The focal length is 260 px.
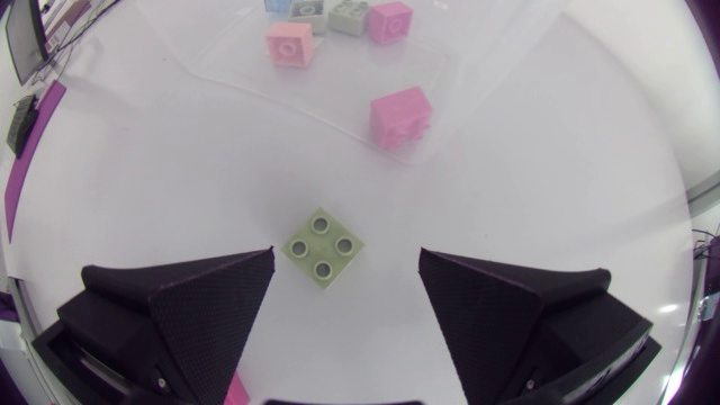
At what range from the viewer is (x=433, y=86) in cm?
18.4

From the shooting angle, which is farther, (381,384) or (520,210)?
(520,210)

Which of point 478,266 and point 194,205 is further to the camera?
point 194,205

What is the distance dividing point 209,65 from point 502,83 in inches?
10.72

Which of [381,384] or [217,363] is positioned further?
[381,384]

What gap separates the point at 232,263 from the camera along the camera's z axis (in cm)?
7.1

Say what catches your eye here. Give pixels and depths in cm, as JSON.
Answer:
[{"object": "lime brick", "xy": [324, 248], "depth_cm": 12.5}]

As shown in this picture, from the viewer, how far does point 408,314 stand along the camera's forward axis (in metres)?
0.13

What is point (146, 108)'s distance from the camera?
181 millimetres

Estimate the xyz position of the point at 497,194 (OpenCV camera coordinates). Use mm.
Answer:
(102, 3, 155)

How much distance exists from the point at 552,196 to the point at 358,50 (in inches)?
7.94

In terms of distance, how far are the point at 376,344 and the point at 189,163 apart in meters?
0.17

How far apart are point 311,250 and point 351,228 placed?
0.03m

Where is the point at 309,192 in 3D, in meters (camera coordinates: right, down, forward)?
(-0.024, 0.002, 0.154)

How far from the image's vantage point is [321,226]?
129 millimetres

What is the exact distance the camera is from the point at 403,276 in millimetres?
139

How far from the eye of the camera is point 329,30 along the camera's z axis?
206 mm

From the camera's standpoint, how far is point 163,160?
162mm
